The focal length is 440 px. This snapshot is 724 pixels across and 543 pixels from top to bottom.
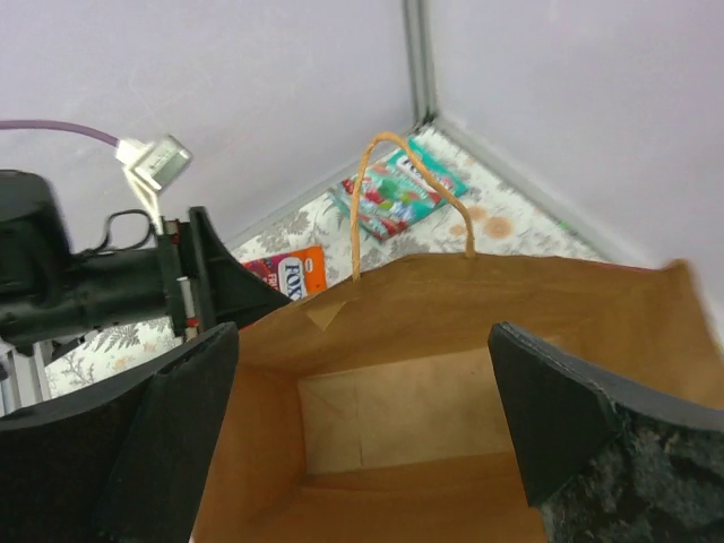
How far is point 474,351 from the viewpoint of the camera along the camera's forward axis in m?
0.529

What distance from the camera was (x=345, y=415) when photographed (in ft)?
1.689

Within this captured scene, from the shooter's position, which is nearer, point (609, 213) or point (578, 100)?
point (578, 100)

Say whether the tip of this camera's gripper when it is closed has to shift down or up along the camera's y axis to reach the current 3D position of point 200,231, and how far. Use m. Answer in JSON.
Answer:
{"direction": "up", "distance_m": 0.050}

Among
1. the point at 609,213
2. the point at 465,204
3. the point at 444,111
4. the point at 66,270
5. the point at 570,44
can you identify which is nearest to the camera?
the point at 66,270

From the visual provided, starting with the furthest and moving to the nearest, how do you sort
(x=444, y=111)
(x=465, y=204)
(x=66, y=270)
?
(x=444, y=111)
(x=465, y=204)
(x=66, y=270)

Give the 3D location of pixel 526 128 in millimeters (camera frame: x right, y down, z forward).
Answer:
(219, -203, 602)

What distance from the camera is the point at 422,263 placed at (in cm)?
24.9

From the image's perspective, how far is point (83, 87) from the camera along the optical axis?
483mm

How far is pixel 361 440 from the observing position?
0.499m

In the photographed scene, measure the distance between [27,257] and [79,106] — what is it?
31.2 cm

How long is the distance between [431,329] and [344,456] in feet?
0.638

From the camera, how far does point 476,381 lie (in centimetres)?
51.1

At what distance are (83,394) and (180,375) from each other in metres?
0.020

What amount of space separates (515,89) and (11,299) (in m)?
0.577

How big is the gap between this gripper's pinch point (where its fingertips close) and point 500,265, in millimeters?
139

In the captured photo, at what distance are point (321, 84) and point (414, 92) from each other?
0.593 ft

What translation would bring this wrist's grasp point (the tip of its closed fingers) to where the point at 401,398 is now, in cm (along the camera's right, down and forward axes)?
(4.1, 12.4, 36.7)

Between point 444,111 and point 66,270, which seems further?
point 444,111

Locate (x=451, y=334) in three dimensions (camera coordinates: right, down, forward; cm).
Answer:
(8.4, 5.6, 43.2)

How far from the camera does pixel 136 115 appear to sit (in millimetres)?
534

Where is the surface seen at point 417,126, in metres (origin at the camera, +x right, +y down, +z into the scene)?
(0.093, -0.270, 0.792)

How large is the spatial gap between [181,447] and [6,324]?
26.2 cm

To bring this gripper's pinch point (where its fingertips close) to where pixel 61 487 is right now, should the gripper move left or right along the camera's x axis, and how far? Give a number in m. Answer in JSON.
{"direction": "left", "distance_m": 0.044}

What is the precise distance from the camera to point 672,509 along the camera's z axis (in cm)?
6.3

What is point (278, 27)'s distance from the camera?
556 millimetres
